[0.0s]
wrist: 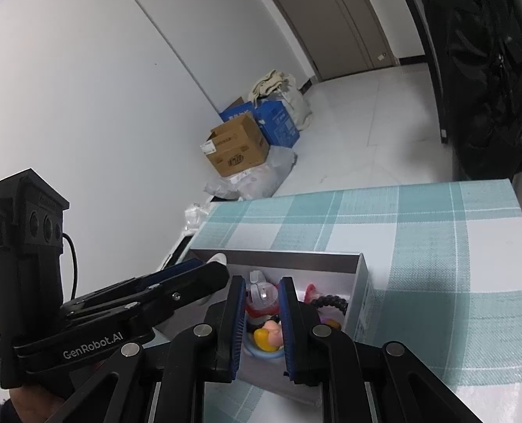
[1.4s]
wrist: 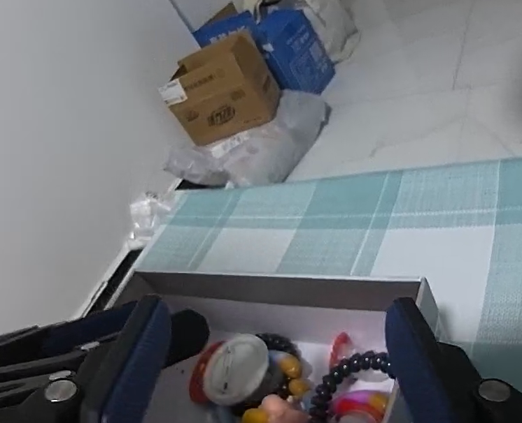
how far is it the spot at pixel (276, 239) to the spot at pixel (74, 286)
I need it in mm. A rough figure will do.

893

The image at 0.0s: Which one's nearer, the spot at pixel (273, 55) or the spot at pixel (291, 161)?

spot at pixel (291, 161)

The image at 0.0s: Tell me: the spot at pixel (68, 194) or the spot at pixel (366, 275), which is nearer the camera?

spot at pixel (366, 275)

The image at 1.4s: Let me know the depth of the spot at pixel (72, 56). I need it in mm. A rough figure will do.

1010

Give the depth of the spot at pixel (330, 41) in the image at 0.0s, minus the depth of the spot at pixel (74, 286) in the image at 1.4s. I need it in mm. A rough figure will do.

769

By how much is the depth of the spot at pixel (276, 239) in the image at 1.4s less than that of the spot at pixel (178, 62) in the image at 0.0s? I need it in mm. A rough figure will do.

766

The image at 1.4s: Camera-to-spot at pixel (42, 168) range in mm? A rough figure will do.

967

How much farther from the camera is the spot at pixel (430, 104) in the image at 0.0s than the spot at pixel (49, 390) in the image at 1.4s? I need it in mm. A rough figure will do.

950

